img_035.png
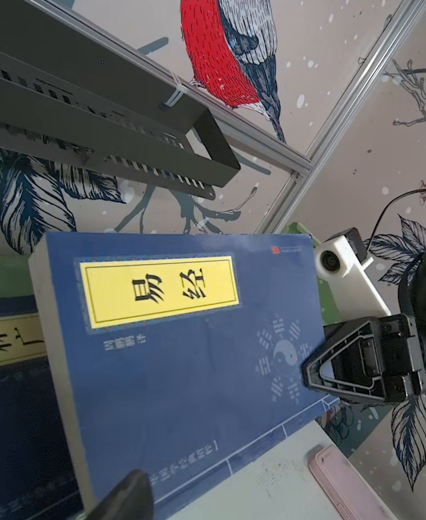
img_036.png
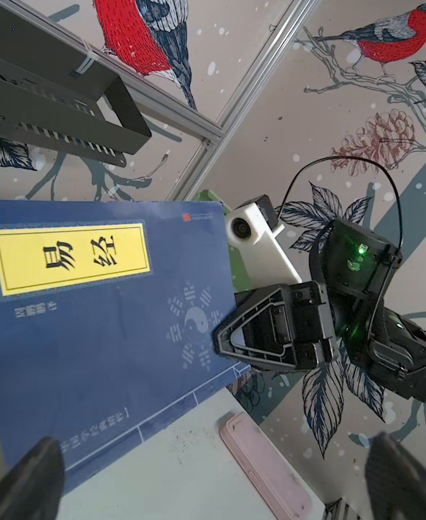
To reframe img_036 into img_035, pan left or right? left
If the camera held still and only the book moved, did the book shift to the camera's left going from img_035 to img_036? yes
